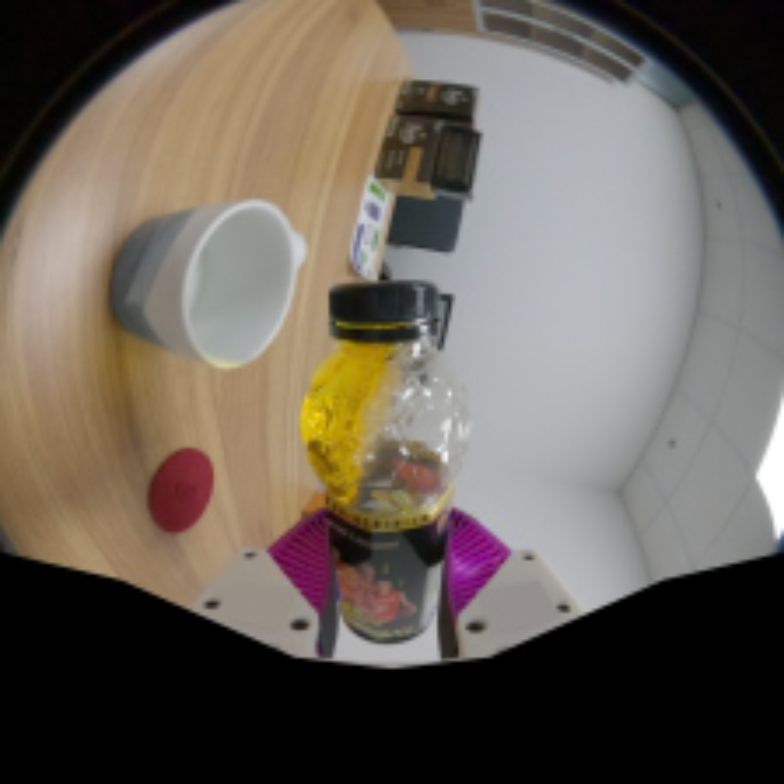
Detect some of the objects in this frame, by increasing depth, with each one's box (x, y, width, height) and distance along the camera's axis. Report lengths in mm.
1. white and gray cup: [112, 200, 196, 168], 174 mm
2. red round coaster: [147, 448, 67, 84], 215 mm
3. black box: [374, 116, 106, 84], 397 mm

